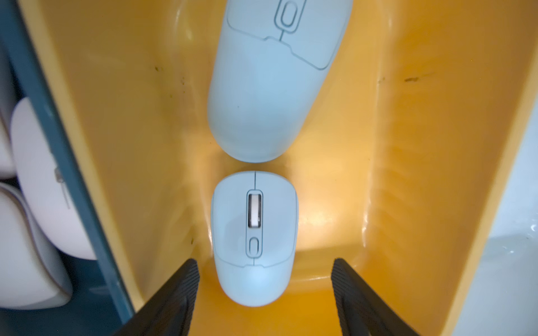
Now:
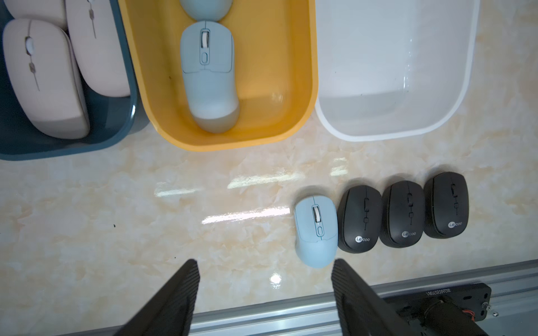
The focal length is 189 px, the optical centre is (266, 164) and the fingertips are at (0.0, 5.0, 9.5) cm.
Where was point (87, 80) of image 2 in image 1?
[55, 242]
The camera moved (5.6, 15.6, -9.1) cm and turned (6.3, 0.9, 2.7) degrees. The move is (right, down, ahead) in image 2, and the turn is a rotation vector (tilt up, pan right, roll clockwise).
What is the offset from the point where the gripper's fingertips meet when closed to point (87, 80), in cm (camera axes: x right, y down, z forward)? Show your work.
In image 1: (55, 242)
Lens distortion: small
With the camera's turn undone = (55, 242) rotated by (-6.3, -0.9, -2.7) degrees = (40, 280)
Parallax in y = 280 - 80 = 200 px
Pixels from centre = 280 - 164 = 116 px
Depth = (focal length * move down - pixels from centre * move ahead) / parallax = (189 * 15.6 - 116 * (-9.1)) / 200 = (2948.4 - (-1055.6)) / 200 = 4004 / 200 = 20.0 cm
Right of the camera ≈ -19.1 cm
Down from the camera ≈ -8.4 cm
Offset = (right, down, depth) - fingertips = (-19.1, -8.4, 20.0) - (0.0, 5.0, 9.5) = (-19.1, -13.4, 10.5) cm
Between the fingers? no
